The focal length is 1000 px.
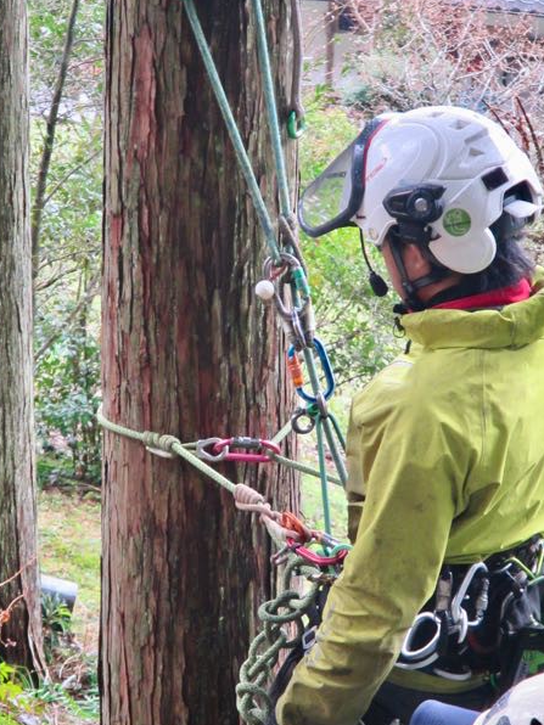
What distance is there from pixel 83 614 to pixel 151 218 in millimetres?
4443

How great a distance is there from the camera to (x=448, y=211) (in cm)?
182

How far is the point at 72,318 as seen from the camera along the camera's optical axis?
787cm

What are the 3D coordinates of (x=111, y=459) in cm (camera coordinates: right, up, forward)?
(-39, -24, 244)

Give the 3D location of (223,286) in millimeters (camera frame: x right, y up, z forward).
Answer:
(-109, 171, 2245)

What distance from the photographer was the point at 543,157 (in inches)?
232

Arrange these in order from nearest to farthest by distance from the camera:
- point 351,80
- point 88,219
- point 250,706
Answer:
point 250,706 → point 88,219 → point 351,80

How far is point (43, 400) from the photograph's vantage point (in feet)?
26.9

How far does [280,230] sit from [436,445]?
797 millimetres

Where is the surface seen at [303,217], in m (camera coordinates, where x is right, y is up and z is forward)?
(0.07, 0.31, 2.15)

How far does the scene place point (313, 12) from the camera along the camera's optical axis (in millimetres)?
10659

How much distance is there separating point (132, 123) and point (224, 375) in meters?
0.60

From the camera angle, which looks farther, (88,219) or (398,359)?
(88,219)

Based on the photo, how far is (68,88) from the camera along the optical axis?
7396mm

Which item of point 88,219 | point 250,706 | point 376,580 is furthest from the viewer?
point 88,219

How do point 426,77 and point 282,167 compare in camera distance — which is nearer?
point 282,167

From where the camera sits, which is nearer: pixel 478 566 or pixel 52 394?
pixel 478 566

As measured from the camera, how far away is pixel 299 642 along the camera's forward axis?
2.05 meters

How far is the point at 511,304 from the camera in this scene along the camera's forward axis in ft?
5.80

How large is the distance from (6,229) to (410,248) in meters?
3.13

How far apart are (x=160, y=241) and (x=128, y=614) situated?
896 millimetres

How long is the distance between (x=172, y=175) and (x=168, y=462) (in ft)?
2.14

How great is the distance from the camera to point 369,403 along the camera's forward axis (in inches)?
69.6
